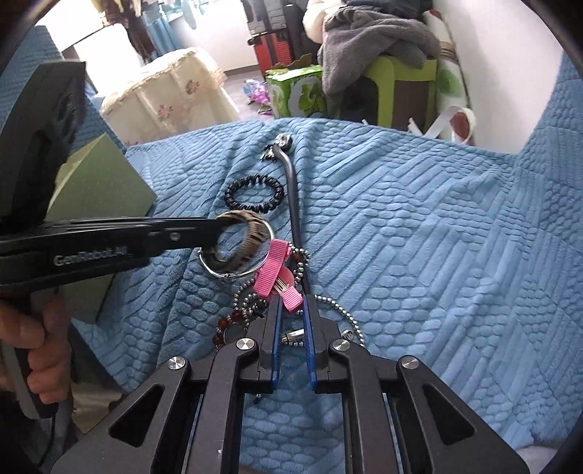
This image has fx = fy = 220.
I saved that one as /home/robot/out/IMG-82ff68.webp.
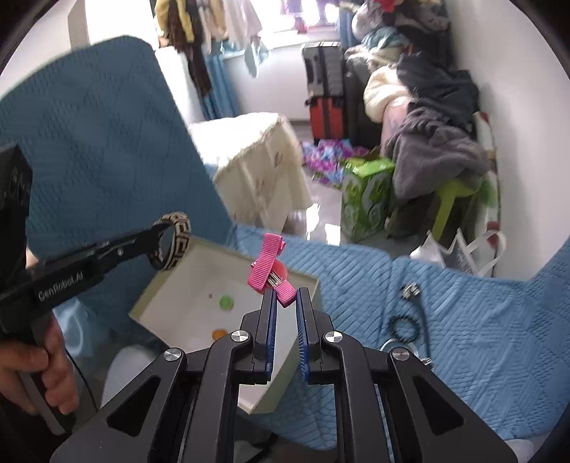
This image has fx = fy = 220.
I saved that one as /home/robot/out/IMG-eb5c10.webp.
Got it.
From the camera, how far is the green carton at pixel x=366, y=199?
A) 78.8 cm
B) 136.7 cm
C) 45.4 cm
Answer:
A)
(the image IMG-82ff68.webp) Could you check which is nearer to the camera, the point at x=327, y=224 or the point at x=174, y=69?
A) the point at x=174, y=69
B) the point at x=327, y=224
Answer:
B)
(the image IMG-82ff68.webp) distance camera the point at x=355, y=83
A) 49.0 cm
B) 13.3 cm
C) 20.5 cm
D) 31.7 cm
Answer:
A)
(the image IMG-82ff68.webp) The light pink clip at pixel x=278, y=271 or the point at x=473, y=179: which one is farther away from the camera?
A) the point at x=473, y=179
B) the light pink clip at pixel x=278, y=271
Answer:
A)
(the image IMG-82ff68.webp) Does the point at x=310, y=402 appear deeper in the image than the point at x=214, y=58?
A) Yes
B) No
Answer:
B)
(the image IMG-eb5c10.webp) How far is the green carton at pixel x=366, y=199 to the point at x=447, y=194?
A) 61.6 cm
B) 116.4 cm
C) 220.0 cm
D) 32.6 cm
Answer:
D)
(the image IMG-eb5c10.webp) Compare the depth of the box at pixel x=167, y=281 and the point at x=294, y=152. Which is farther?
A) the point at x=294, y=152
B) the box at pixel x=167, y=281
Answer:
A)
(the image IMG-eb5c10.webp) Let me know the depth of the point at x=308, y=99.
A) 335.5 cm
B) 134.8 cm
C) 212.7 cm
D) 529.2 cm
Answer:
B)
